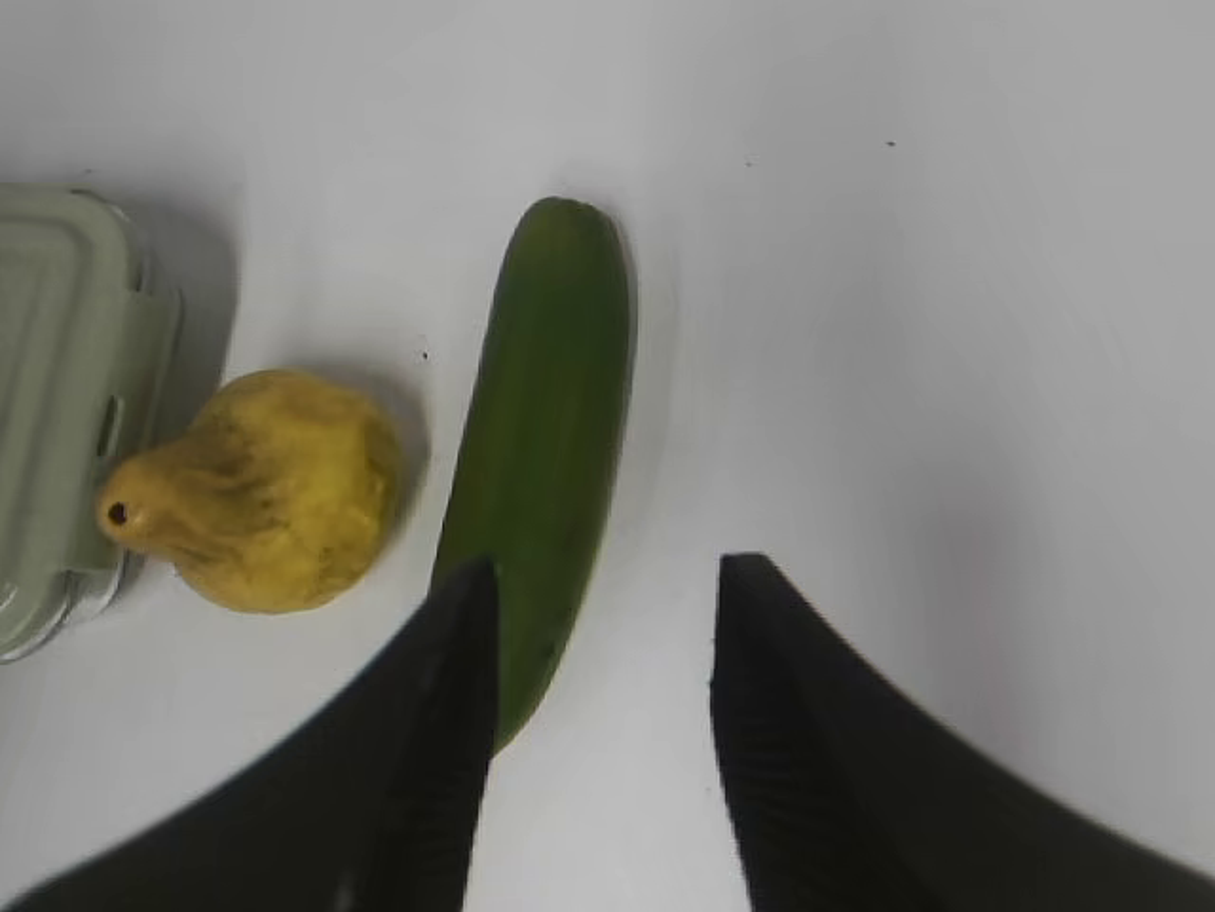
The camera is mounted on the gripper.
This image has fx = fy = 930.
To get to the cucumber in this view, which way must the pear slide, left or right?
right
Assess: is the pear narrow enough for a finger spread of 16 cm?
Yes
